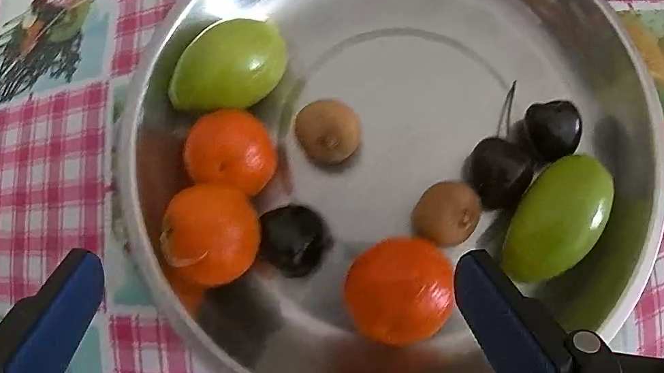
**If the green mango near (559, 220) were picked up and set down at the silver bowl near (408, 11), which way would it have moved across the image: left or right?**
Left

**Destination is the green mango. Moving the silver bowl near (408, 11) there: closer to the camera or farther from the camera?**
Closer

**which way does the brown kiwi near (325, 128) move in the image to get to the silver bowl near (408, 11), up or down?**
Up

**which direction does the green mango need to be dragged to reach the brown kiwi, right or left?**
Left

**To head to the small brown fruit near (446, 214), should the brown kiwi move down or up in the image?**
Down

